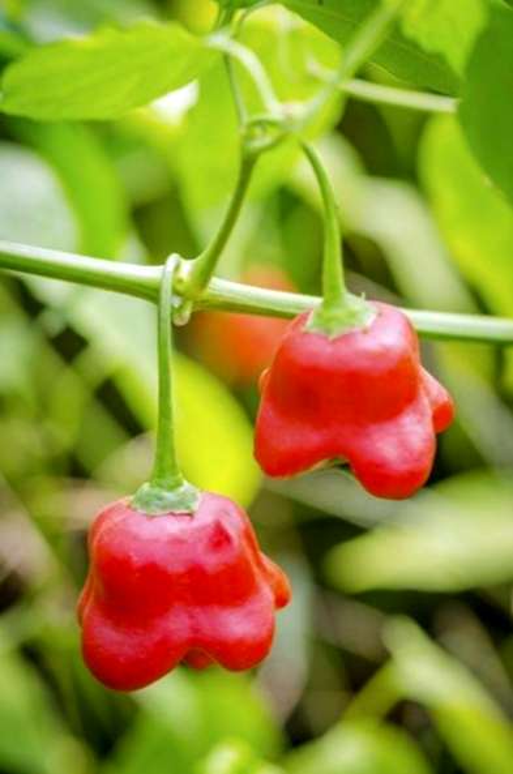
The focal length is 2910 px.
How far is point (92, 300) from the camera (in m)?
0.856
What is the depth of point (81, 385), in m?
1.019
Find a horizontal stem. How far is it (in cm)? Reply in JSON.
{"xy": [398, 97], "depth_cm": 76.4}
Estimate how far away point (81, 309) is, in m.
0.854
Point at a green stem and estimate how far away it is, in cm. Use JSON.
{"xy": [166, 460], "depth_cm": 60.4}
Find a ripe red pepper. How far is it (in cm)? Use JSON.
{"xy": [175, 591], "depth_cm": 58.3}
